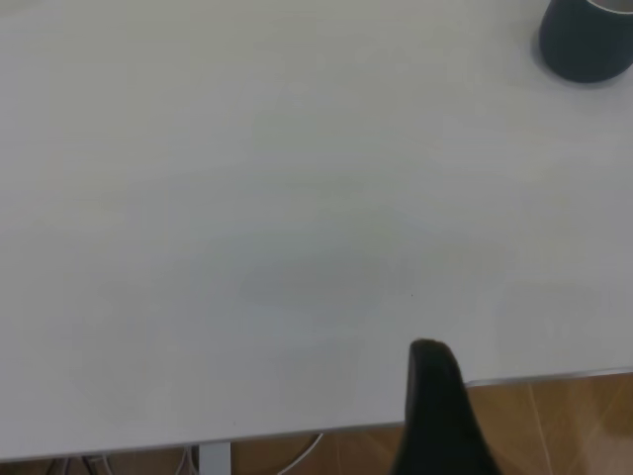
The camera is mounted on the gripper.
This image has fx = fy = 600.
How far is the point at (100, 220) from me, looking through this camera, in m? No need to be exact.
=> 0.52 metres
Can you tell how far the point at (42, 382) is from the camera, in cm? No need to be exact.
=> 46 centimetres
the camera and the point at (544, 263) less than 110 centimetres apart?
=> Yes
